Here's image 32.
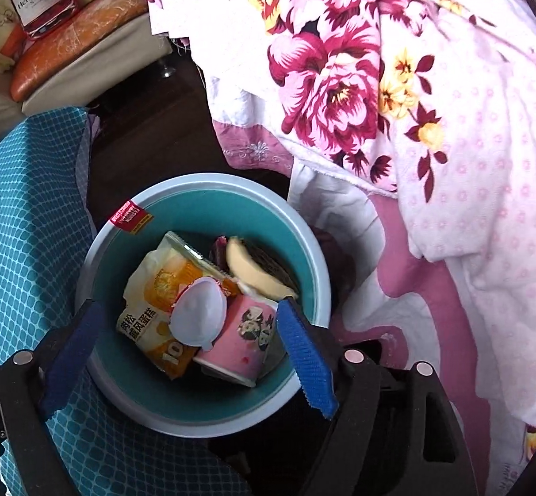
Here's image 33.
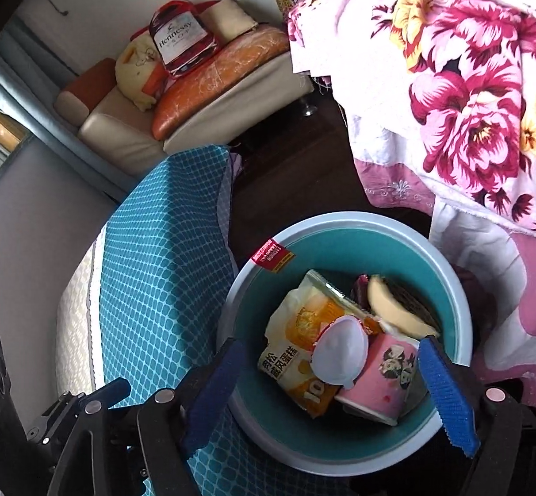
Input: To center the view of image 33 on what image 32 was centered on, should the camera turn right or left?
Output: Right.
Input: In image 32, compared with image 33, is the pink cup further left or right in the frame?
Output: Left.
